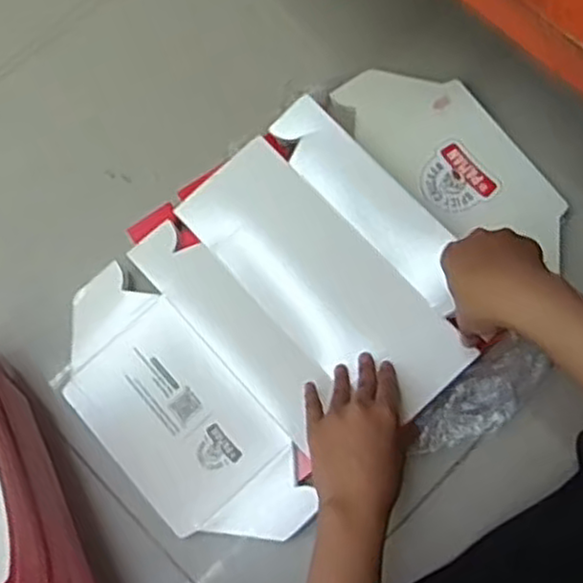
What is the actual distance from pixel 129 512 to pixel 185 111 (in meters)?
0.408

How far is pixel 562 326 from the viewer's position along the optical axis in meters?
0.470

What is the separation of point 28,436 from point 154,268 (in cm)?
18.1

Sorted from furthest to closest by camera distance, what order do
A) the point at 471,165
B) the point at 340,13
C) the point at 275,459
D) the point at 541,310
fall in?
the point at 340,13 → the point at 471,165 → the point at 275,459 → the point at 541,310

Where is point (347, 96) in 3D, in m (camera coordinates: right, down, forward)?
(0.056, -0.192, 0.734)

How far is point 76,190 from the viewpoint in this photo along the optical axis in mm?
768

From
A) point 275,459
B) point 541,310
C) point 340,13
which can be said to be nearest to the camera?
point 541,310

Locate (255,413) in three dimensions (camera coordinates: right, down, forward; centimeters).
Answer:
(-3.1, 10.5, 64.3)

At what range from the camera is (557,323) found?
18.58 inches

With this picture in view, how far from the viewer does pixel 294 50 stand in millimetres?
778

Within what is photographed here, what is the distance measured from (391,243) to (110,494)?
33.2 centimetres

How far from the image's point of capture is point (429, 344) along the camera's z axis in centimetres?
65.1

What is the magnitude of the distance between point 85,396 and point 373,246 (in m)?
0.288

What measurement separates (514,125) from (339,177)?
0.602 feet

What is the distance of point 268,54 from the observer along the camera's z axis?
79.3 cm

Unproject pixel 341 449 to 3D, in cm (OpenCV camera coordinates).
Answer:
(3.7, 11.6, 54.4)

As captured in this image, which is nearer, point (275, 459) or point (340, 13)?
point (275, 459)

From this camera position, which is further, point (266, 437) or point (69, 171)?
point (69, 171)

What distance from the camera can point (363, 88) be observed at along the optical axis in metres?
0.733

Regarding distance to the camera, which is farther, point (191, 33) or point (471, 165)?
point (191, 33)

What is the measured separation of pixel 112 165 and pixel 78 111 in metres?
0.098

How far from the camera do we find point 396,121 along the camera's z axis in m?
0.718

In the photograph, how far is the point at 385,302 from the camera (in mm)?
670
